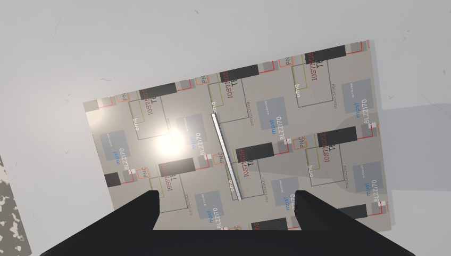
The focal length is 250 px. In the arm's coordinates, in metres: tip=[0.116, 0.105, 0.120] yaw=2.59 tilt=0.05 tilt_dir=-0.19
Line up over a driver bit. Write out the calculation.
Driver bit: pixel (226, 156)
Where the gripper would land: (230, 166)
Error right in the image ≈ -0.003 m
Error up in the image ≈ 0.009 m
Image right, in the arm's axes = (cos(yaw), sin(yaw)) = (cos(2.59), sin(2.59)) = (-0.852, 0.524)
Image up, in the arm's axes = (-sin(yaw), cos(yaw)) = (-0.524, -0.852)
Move = error right · image right + error up · image up = -0.003 · (-0.852, 0.524) + 0.009 · (-0.524, -0.852) = (-0.002, -0.009) m
Goal = tip + move = (0.116, 0.105) + (-0.002, -0.009) = (0.114, 0.096) m
Distance to move = √((-0.002)² + (-0.009)²) = 0.009 m
Lined up already (within 0.02 m)? 0.009 < 0.02, so yes
